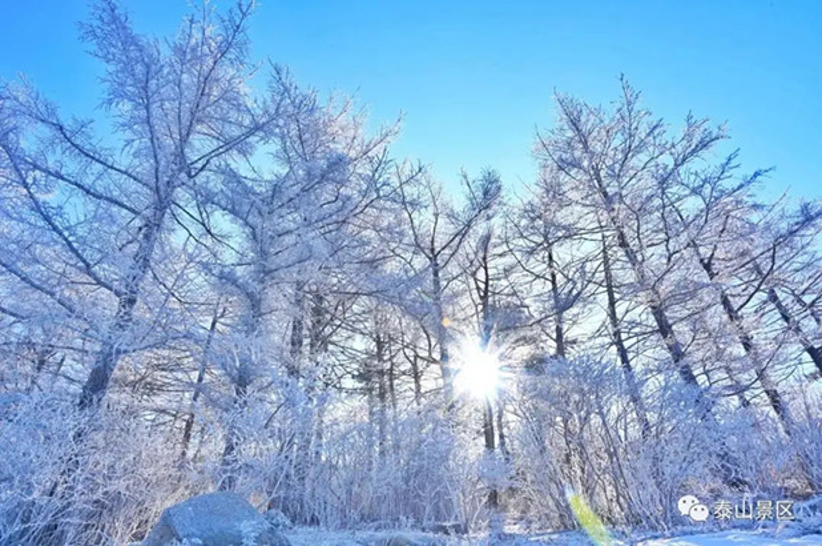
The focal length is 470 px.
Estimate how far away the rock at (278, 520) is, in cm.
523.4
